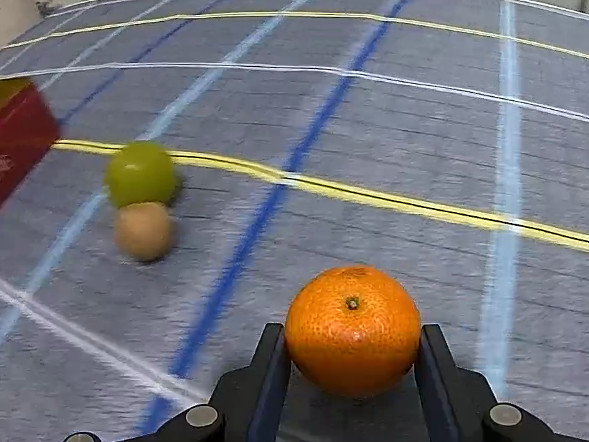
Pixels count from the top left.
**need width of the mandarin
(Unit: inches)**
1.4

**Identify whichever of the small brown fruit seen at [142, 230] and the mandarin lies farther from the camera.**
small brown fruit

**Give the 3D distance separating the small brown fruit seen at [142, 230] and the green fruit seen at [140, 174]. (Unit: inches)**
1.1

